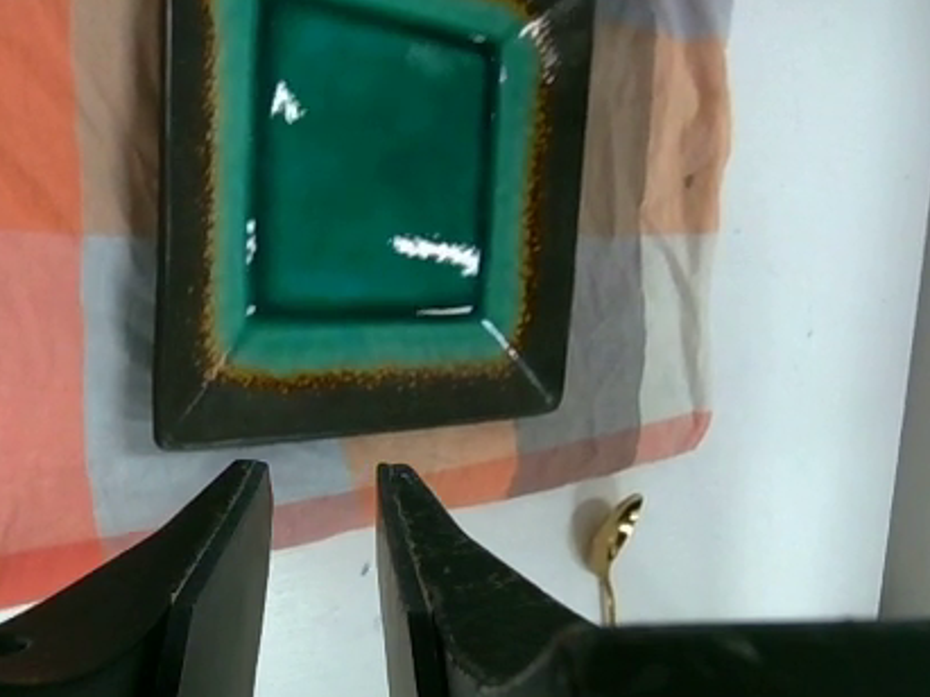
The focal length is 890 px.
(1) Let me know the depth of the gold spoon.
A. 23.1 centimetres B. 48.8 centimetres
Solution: B.
